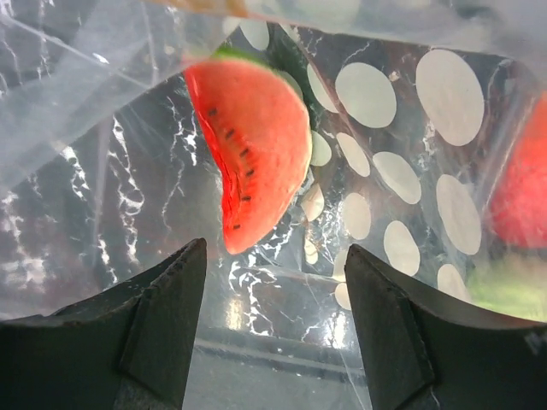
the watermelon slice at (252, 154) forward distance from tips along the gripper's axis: 0.079 metres.
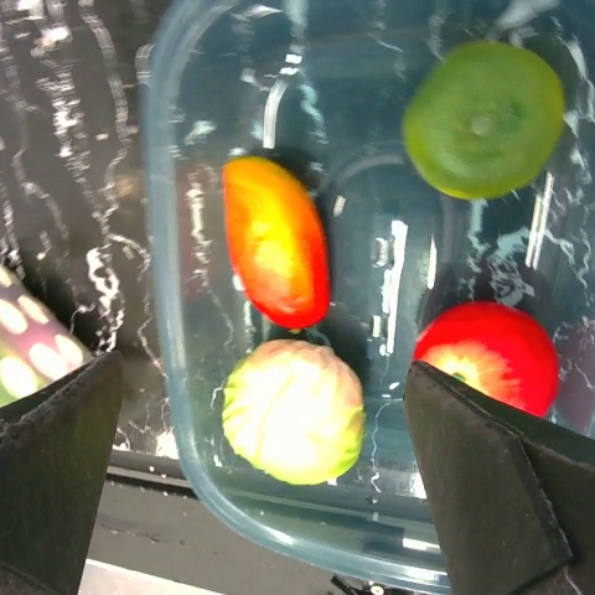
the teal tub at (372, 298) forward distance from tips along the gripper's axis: 0.137 metres.
